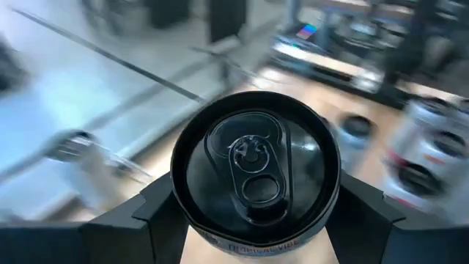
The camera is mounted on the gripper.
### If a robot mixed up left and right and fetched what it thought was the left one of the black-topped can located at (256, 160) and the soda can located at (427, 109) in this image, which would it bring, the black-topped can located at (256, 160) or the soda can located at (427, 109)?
the soda can

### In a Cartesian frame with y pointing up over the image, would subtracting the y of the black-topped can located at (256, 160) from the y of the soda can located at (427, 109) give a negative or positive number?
positive

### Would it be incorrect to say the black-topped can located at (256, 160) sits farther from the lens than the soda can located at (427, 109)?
yes

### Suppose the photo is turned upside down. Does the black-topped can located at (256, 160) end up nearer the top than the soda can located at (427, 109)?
yes

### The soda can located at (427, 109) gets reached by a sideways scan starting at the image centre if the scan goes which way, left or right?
right

